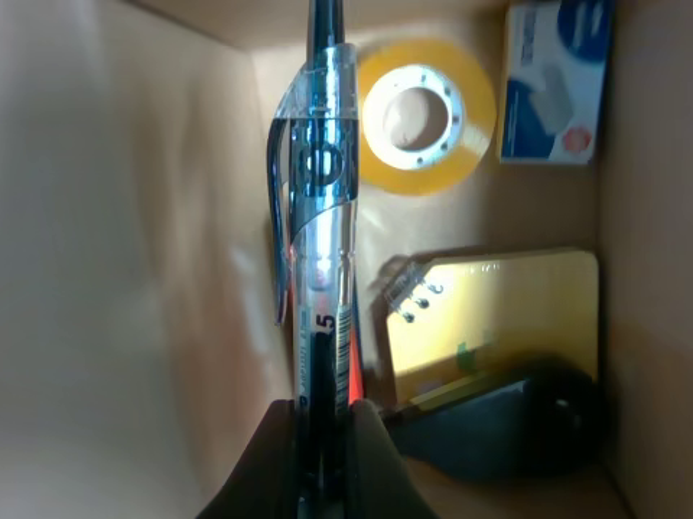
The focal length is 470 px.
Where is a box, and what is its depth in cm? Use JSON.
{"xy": [556, 48], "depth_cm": 15.4}
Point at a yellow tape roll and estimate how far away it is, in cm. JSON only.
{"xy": [419, 64], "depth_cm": 16.3}
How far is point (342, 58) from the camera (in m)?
0.07
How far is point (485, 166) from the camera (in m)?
0.18
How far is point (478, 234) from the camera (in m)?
0.19
